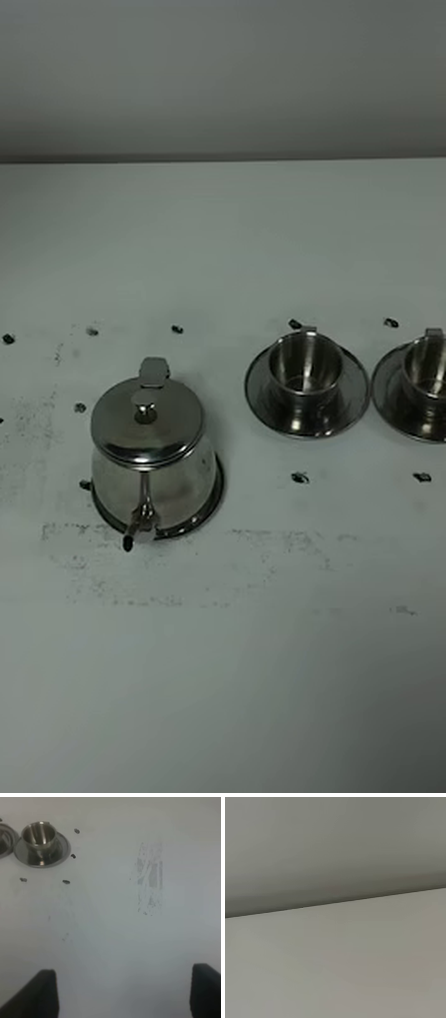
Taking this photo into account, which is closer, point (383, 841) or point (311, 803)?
point (311, 803)

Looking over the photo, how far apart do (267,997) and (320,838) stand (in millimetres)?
205

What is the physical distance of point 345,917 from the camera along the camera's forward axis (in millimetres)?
765

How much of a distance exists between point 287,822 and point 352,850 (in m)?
0.122

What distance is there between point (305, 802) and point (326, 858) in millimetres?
122

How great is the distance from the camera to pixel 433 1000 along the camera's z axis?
2.420 feet

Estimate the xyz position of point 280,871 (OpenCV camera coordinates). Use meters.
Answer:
(-0.069, -0.045, 0.770)

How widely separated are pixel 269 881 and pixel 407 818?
0.195m

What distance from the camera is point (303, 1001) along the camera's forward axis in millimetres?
675

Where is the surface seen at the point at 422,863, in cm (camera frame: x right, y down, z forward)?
(12.8, -6.4, 87.7)

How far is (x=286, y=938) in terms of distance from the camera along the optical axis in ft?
2.354

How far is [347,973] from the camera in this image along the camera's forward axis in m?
0.716

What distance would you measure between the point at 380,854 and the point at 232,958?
0.843 ft

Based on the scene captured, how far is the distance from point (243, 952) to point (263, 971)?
0.032 meters

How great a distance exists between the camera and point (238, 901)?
79.4 cm

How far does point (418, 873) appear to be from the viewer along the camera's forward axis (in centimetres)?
90.0

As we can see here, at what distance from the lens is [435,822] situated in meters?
0.794

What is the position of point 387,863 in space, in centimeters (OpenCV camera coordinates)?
(7.4, -6.1, 84.4)

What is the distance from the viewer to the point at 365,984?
0.717 metres
